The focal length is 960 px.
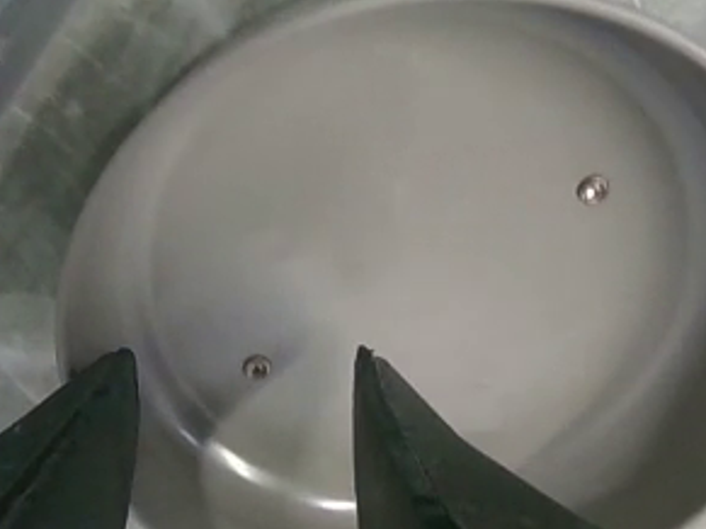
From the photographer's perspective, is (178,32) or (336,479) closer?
(178,32)

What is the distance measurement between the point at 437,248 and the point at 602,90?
0.118 feet

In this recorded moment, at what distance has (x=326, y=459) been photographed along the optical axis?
0.176 m

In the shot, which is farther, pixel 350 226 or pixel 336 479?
pixel 336 479

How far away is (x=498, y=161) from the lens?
15.1cm

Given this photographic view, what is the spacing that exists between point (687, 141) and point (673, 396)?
0.154 feet

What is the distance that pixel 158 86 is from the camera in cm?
14.2

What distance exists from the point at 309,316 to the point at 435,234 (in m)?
0.025

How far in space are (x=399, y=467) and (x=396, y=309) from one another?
0.223 ft

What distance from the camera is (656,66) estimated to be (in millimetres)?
140

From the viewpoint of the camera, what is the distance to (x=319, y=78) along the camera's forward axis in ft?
0.457

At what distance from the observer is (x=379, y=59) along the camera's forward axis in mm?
138

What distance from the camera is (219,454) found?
0.562 feet

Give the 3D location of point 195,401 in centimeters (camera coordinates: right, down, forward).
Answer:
(-2.8, 2.4, 16.5)

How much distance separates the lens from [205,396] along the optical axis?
0.165 m

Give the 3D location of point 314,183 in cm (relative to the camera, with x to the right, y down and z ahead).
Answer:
(-0.6, -1.3, 14.9)

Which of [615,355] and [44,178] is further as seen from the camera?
[615,355]

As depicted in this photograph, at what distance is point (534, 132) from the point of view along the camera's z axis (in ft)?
0.485

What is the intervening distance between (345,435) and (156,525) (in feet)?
0.125

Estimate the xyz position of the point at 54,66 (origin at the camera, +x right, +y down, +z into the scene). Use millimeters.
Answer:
(-43, -29, 135)

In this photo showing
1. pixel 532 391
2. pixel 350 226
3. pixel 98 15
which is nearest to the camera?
pixel 98 15

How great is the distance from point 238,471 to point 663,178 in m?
0.088

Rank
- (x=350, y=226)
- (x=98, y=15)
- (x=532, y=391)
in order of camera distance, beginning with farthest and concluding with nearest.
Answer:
1. (x=532, y=391)
2. (x=350, y=226)
3. (x=98, y=15)
